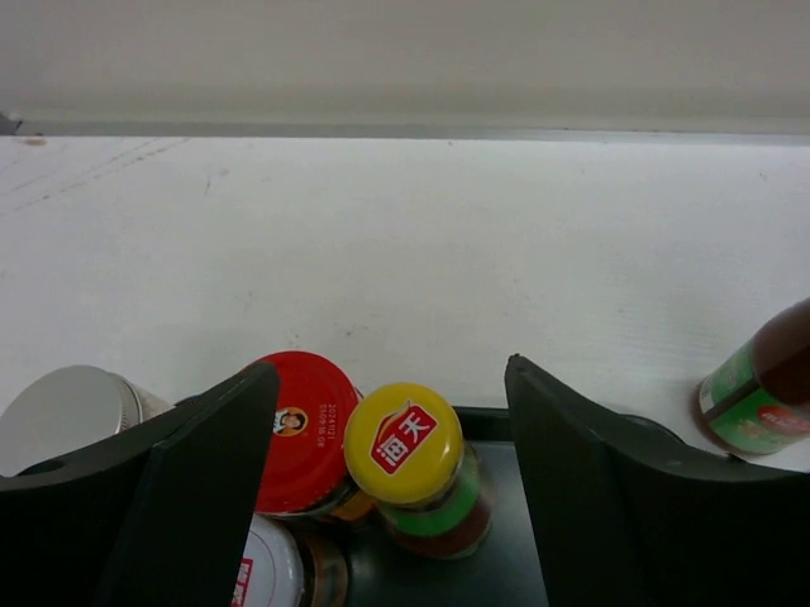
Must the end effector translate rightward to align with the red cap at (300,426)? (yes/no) No.
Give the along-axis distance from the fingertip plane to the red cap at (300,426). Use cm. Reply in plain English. In the pointing direction, the distance still to close between the jaws and the red cap at (300,426) is 1 centimeter.
